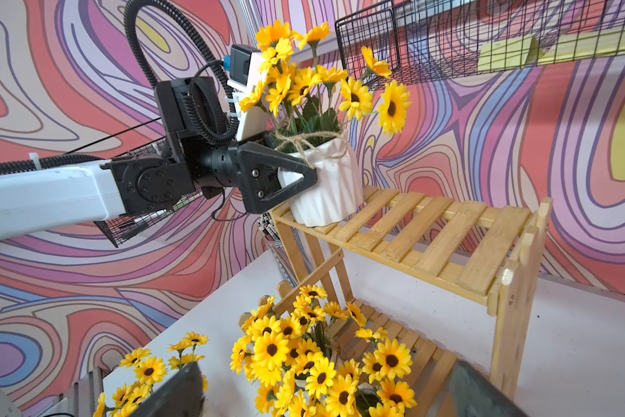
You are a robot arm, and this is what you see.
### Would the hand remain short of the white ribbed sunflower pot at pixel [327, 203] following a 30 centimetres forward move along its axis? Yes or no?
No

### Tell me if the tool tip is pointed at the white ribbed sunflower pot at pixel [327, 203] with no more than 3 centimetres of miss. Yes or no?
Yes

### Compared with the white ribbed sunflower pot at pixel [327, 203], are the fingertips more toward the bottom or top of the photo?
Bottom

